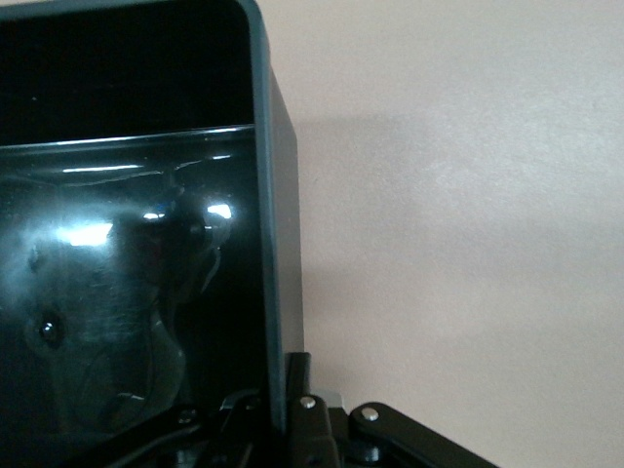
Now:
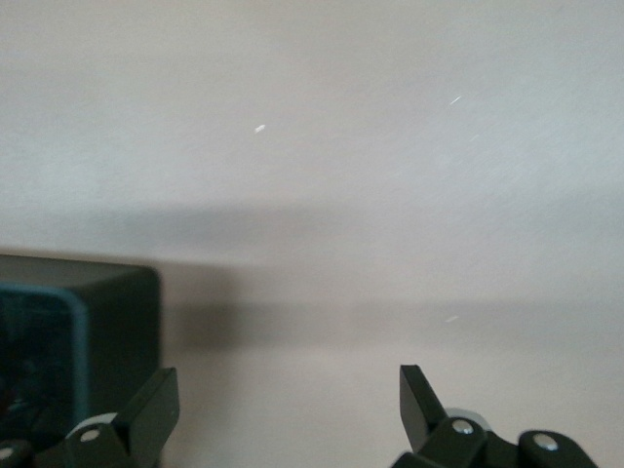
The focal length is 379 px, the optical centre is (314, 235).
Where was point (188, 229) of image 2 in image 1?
[323, 63]
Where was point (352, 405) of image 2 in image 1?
[576, 281]
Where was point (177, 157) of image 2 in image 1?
out of view
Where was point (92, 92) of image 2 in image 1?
out of view
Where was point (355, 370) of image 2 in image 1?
[575, 229]
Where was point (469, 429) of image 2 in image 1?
on the gripper
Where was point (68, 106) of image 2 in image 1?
out of view
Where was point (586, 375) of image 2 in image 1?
out of view
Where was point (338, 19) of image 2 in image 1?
out of view
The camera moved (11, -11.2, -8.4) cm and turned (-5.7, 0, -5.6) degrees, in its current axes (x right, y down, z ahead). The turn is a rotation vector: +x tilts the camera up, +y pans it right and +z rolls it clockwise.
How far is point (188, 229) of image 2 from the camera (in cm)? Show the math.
Same point in image 1: (323, 63)
Lens distortion: small
With the camera's turn undone = (323, 63) rotated by (5.7, 0, 5.6) degrees = (343, 17)
Parallax in y = 17 - 229 = -212 px
Pixels from centre = 17 - 235 = -218 px
Depth = (focal length * move down - pixels from centre * move ahead) / parallax = (379 * (-11.2) - (-218) * (-8.4)) / (-212) = (-4244.8 - 1831.2) / (-212) = -6076 / (-212) = 28.7 cm
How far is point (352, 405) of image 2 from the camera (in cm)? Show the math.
Same point in image 1: (576, 281)
Lens distortion: small
With the camera's turn undone = (576, 281) rotated by (5.7, 0, 5.6) degrees = (569, 268)
Parallax in x = 569 - 352 = 217 px
Pixels from centre = 569 - 314 = 255 px
Depth = (focal length * move right - pixels from centre * move ahead) / parallax = (379 * 11 - 255 * (-8.4)) / 217 = (4169 - (-2142)) / 217 = 6311 / 217 = 29.1 cm
